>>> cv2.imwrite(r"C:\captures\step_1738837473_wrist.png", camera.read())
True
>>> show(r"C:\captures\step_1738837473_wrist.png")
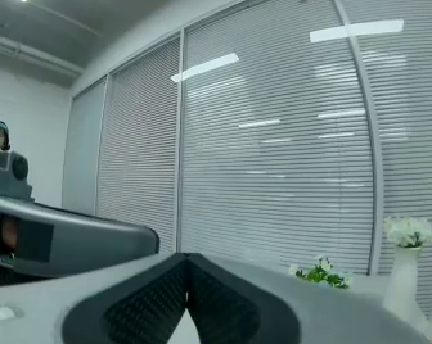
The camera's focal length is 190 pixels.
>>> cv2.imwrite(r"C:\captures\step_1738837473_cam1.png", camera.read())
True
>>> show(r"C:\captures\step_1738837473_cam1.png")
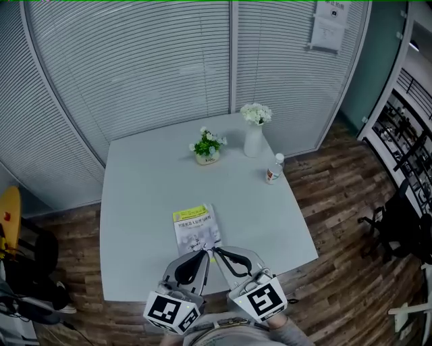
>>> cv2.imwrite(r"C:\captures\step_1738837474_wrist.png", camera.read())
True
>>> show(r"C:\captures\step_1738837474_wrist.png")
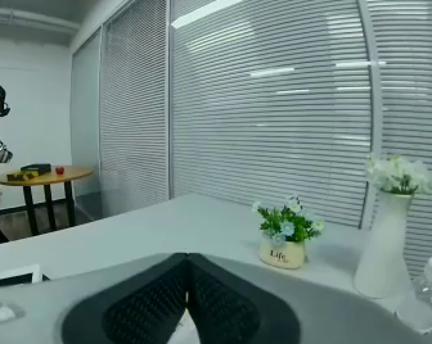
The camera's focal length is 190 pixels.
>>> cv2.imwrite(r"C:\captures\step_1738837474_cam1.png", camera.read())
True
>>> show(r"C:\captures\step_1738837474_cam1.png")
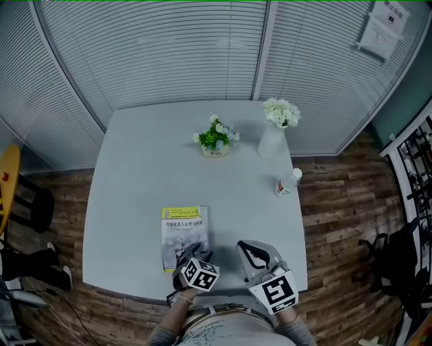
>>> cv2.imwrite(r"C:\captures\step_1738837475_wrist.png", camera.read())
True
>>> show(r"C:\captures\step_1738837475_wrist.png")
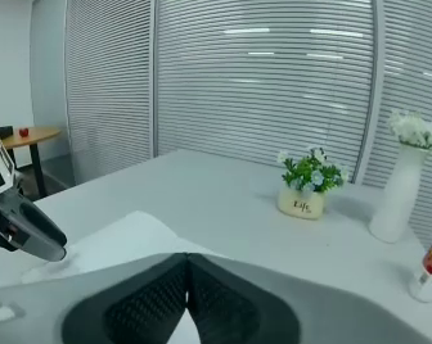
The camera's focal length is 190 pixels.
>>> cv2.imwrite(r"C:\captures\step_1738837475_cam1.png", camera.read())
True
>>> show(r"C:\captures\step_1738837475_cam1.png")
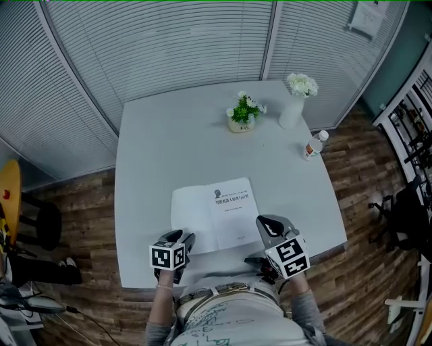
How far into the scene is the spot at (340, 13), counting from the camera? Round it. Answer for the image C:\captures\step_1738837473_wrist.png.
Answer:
Depth: 0.8 m.
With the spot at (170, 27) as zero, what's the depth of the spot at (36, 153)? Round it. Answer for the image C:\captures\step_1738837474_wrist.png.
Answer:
It's 1.0 m deeper.
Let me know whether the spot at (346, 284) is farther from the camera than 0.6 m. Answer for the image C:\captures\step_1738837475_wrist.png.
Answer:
no
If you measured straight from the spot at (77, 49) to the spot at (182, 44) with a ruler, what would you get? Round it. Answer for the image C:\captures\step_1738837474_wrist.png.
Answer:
I get 2.3 m.
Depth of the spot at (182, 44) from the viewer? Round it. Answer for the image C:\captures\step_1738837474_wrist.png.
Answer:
The camera is 1.1 m from the spot at (182, 44).
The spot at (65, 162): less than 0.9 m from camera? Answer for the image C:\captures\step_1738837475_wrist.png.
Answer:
no
